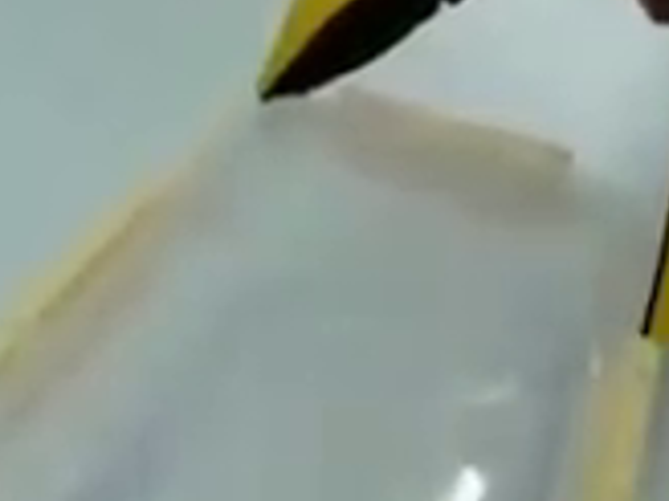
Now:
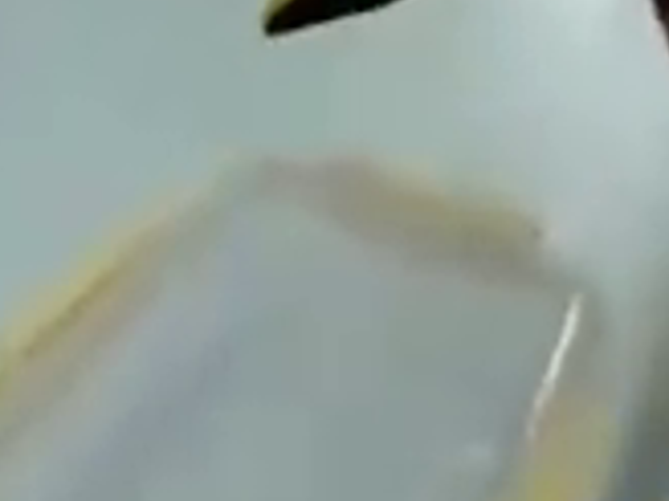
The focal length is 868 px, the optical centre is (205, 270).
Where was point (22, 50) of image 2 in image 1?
out of view
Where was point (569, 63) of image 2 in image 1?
[543, 15]
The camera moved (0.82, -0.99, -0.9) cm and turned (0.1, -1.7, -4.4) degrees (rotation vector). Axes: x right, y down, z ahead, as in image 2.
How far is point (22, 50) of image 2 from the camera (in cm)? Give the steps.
Same point in image 1: out of view, so can't triangulate
Depth by eye: about 43.1 cm
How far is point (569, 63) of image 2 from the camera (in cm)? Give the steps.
Same point in image 1: (543, 15)
Lens distortion: too large to triangulate
Depth by eye: about 43.8 cm
